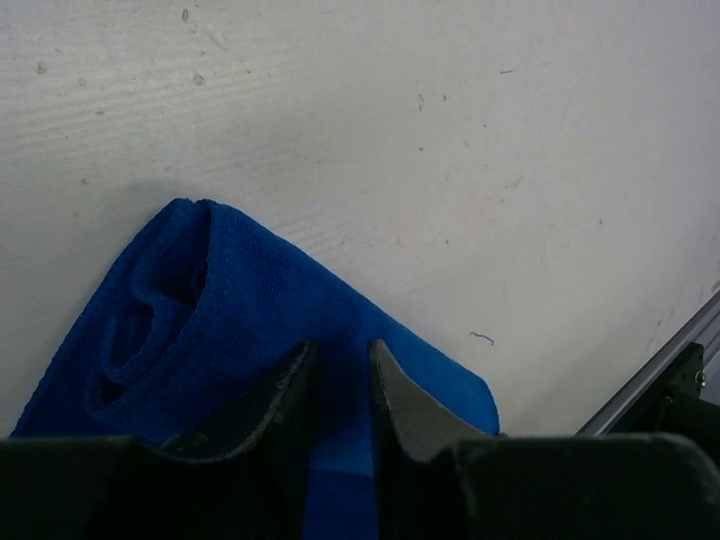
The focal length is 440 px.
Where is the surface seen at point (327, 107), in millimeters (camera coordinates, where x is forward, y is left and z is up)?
(170, 15, 65)

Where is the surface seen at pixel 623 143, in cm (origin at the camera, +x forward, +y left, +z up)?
(31.0, -18.3, 9.3)

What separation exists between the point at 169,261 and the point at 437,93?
0.14 meters

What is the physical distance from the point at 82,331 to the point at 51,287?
0.02 meters

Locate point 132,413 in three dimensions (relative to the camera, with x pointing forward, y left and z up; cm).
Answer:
(11.3, 6.1, -3.6)

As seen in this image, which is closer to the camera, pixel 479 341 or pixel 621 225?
pixel 479 341

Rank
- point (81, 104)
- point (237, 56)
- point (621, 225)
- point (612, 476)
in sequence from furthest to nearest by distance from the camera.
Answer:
1. point (621, 225)
2. point (237, 56)
3. point (81, 104)
4. point (612, 476)

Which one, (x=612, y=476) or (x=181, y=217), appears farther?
(x=181, y=217)

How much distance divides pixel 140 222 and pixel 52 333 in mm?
42

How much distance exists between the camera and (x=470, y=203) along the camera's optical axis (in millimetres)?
227

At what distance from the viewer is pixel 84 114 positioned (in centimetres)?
12.5

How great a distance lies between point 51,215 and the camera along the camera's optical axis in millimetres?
125

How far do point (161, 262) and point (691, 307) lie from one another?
0.52 m

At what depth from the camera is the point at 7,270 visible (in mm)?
121

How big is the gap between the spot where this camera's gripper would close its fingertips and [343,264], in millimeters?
48

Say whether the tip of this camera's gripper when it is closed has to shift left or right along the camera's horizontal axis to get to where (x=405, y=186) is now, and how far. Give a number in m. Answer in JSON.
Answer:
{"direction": "right", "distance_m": 0.026}

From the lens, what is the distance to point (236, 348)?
0.396 feet

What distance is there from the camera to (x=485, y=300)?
24.9cm

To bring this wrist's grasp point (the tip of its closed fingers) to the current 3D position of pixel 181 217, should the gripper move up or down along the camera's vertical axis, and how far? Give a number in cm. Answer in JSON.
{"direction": "up", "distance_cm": 4.1}

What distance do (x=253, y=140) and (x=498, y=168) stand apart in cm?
13.7

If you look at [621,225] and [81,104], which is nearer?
[81,104]

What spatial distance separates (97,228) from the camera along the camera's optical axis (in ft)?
0.43

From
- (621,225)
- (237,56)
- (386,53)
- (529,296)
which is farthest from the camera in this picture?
(621,225)

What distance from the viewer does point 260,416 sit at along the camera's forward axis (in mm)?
85

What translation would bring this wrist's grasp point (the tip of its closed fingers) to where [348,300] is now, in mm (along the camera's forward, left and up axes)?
(1, -2, 15)

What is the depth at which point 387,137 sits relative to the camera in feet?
0.62

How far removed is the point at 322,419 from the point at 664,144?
35.9cm
